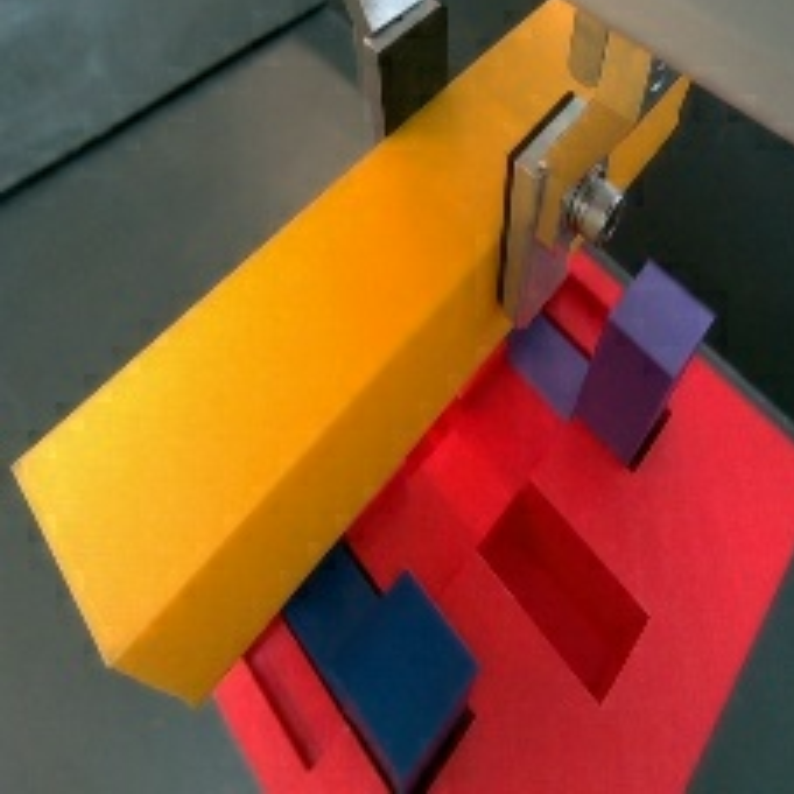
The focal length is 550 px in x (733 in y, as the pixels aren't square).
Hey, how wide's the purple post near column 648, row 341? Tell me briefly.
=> Approximately 3.1cm.
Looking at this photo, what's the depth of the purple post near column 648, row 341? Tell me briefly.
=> The depth is 20.1cm.
